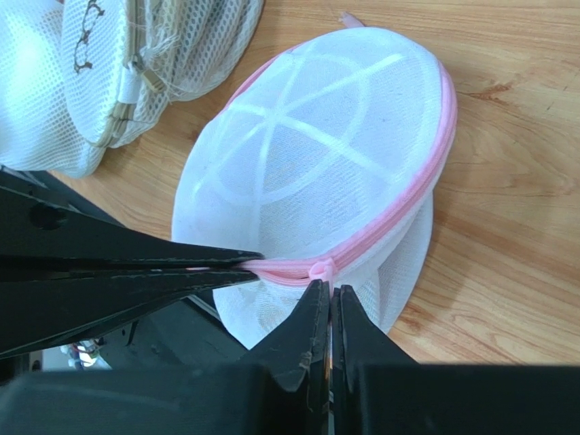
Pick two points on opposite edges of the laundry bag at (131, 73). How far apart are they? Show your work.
Real span ≈ 13.3 cm
Edge pixels: (62, 73), (229, 73)
Span in pixels = 229 - 62 = 167 px
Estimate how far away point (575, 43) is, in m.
0.224
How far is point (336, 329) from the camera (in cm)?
10.4
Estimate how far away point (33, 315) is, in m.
0.117
